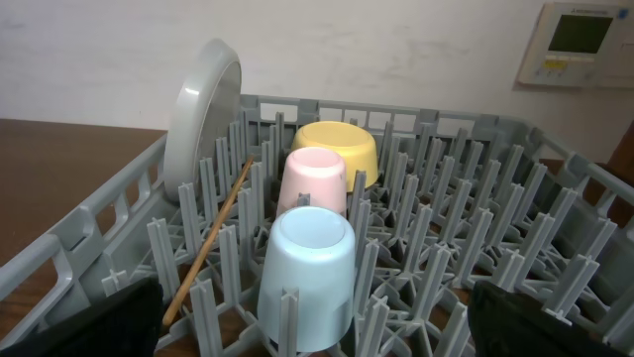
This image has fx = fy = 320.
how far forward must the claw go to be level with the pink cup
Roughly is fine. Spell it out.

Eight inches

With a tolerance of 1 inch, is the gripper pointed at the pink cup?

No

